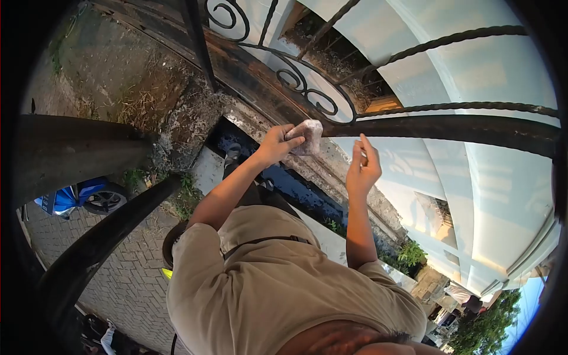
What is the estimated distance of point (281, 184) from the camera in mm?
2028

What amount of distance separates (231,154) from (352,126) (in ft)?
3.31

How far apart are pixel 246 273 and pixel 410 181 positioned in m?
1.09

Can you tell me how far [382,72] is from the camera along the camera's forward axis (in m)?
0.39

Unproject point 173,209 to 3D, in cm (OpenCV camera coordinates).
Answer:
(-94.8, 25.5, 124.1)

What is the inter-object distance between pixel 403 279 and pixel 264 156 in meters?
3.73

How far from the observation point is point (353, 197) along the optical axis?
38.1 centimetres

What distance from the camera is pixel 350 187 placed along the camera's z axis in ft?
1.23

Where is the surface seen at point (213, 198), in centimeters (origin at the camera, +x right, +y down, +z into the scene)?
(-16.5, 4.5, 36.7)

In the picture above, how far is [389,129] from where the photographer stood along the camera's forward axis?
36.1 cm

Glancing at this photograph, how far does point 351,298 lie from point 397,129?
34.4 cm

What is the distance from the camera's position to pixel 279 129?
403mm

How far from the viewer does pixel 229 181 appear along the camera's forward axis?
14.96 inches

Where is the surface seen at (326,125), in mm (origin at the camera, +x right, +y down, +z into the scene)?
(132, -191, 629)

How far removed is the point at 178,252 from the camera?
0.876 feet

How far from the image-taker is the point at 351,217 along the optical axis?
407mm
